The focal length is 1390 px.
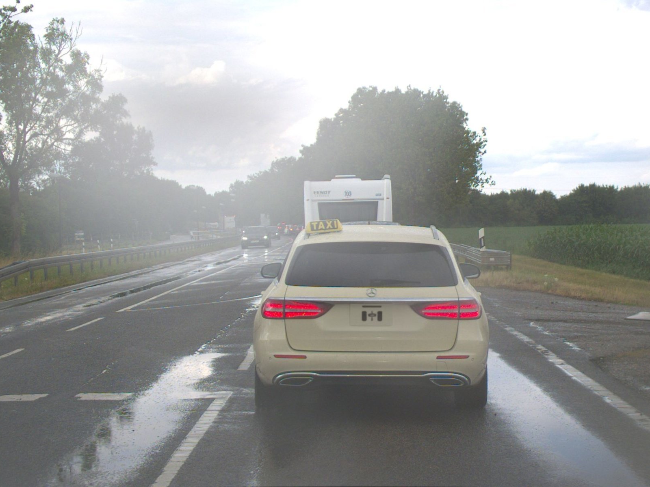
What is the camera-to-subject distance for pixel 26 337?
19.7 m

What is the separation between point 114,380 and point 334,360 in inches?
167

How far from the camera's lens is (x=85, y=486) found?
817cm

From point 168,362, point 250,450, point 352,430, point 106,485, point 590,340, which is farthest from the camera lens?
point 590,340

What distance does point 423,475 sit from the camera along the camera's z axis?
336 inches

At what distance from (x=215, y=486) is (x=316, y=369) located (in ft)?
6.39

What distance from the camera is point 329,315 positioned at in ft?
33.2

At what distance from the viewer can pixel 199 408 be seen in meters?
11.6

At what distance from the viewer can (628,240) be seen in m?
53.2

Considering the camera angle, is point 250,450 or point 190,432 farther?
point 190,432

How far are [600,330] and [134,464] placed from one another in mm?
11415

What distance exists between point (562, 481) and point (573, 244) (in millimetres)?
58273

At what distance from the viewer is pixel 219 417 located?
10975 millimetres

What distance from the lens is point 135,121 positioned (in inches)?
2441

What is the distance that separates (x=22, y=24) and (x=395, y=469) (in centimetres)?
4111

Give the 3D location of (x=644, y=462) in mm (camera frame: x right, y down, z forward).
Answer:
(2056, 1402, 8927)

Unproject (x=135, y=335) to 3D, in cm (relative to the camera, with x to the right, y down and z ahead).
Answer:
(-261, 126, 1919)

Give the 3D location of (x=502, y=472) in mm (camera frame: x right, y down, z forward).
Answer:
(1112, 1427, 8720)

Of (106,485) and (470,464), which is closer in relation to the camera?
(106,485)

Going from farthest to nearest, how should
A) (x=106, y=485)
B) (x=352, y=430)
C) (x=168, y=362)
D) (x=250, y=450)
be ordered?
(x=168, y=362)
(x=352, y=430)
(x=250, y=450)
(x=106, y=485)

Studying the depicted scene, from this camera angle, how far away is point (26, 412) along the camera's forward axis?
11.3m

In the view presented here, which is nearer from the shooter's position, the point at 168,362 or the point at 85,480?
the point at 85,480

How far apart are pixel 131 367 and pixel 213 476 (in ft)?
21.0
